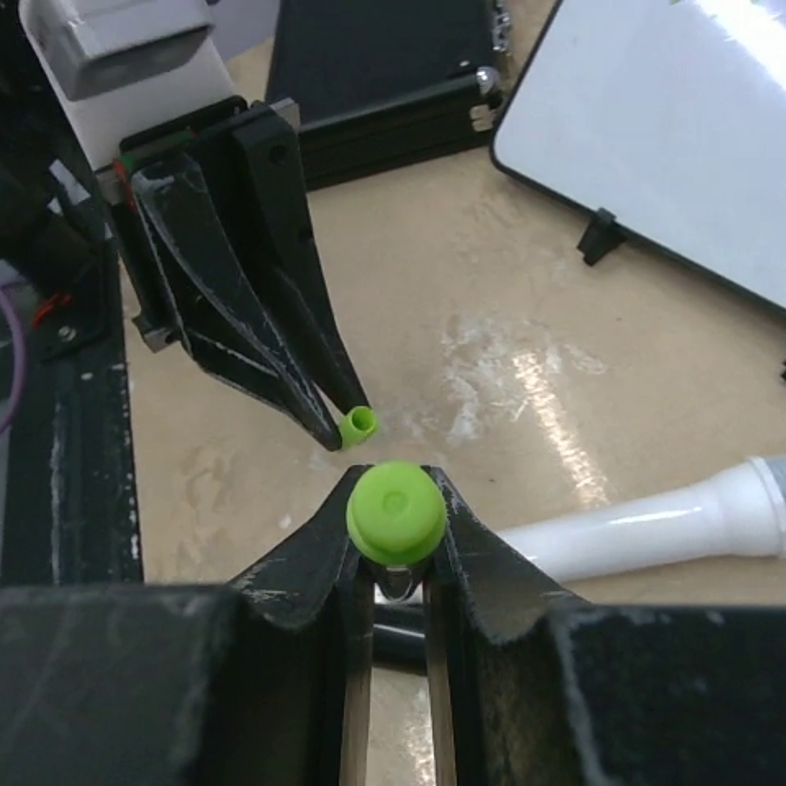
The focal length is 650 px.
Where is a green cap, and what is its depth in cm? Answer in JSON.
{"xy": [395, 511], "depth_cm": 8.8}
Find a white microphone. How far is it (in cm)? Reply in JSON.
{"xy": [776, 506], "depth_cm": 29.2}
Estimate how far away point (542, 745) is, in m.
0.04
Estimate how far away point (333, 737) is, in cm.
6.8
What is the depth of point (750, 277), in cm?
36.5
